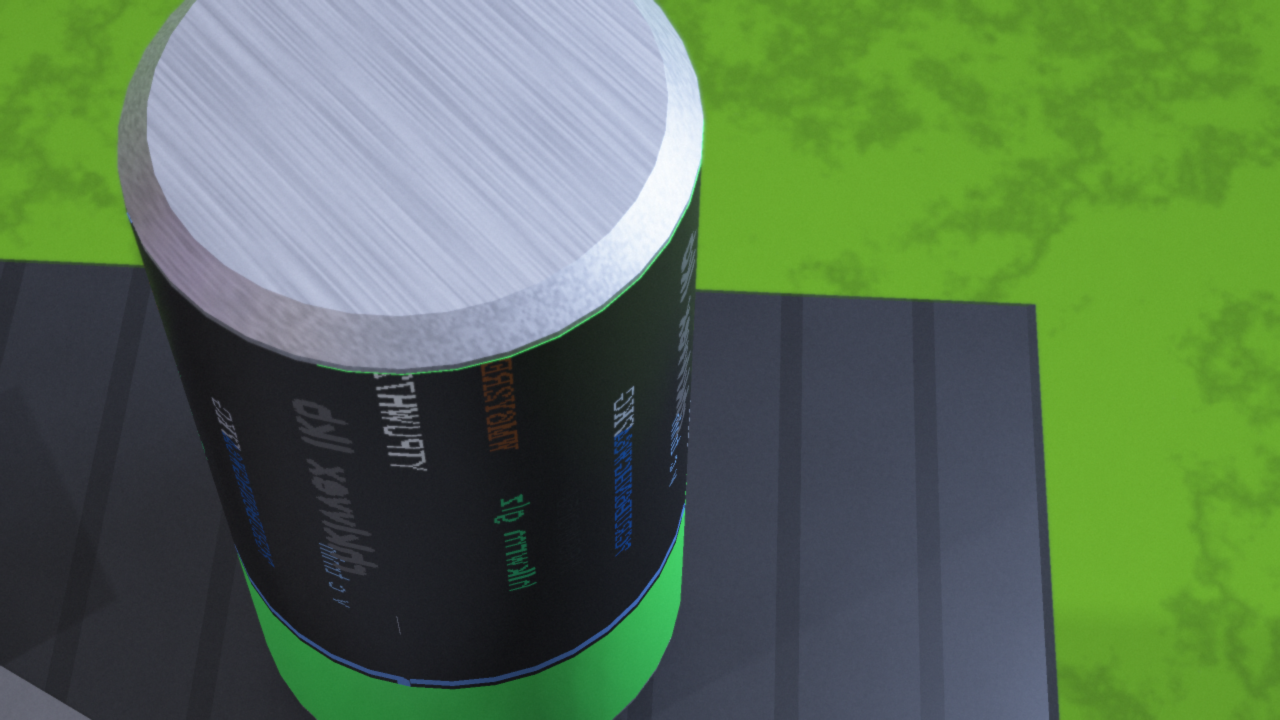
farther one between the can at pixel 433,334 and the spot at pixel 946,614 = spot at pixel 946,614
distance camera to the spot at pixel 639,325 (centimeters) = 24.5
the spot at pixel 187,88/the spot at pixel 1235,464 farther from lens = spot at pixel 1235,464
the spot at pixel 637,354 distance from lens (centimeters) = 25.0
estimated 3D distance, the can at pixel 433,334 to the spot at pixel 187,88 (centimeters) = 4.3
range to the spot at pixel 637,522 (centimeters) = 28.4
